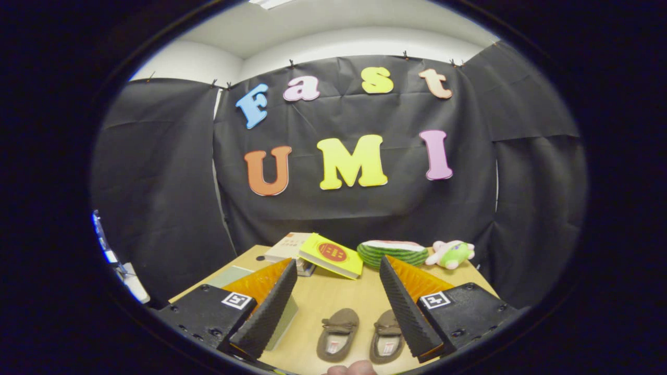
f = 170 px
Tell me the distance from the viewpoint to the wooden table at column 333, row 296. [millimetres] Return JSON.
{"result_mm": 495}
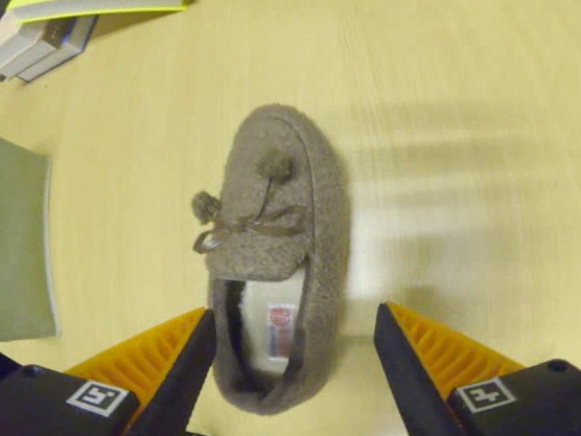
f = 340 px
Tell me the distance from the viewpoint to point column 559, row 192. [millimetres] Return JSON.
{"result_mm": 207}
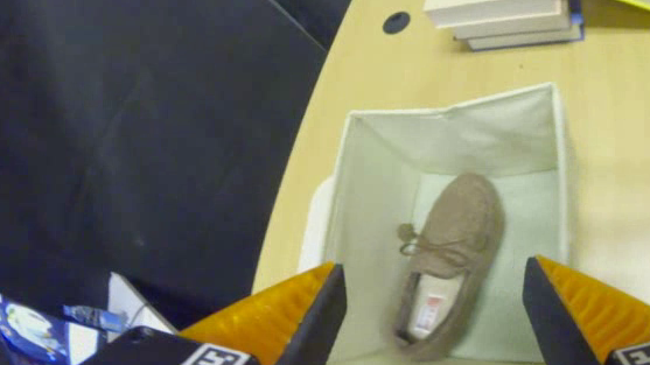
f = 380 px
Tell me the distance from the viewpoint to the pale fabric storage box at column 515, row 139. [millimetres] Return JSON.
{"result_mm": 302}
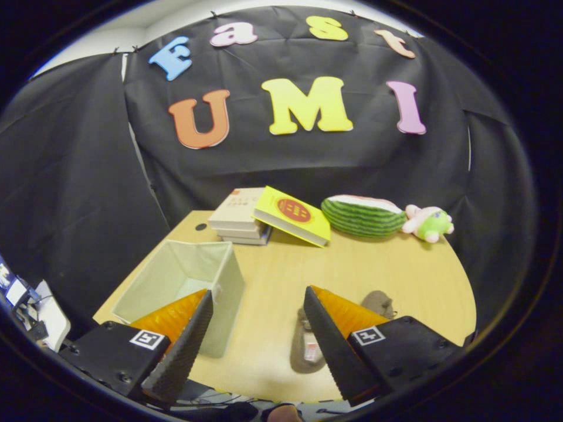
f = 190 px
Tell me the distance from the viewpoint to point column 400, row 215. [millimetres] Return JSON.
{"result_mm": 570}
